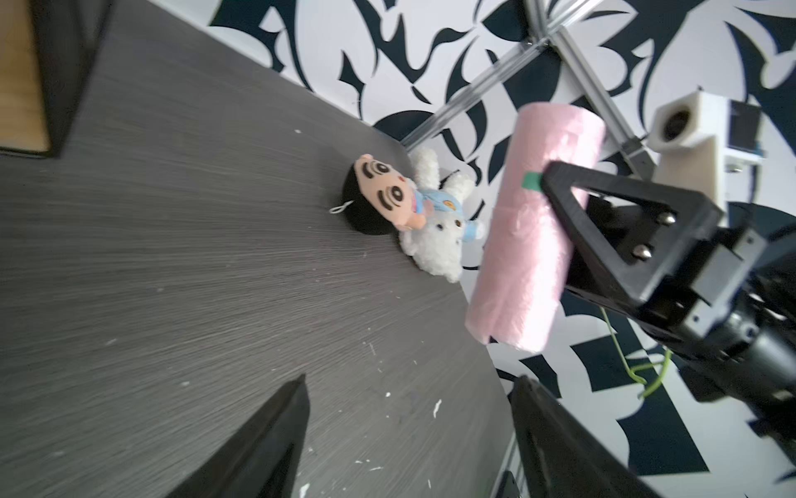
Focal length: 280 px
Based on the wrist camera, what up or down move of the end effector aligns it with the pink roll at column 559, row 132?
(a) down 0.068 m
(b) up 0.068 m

b

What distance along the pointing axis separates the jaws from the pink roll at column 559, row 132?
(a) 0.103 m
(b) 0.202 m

a

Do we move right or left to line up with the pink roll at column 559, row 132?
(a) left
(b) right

b

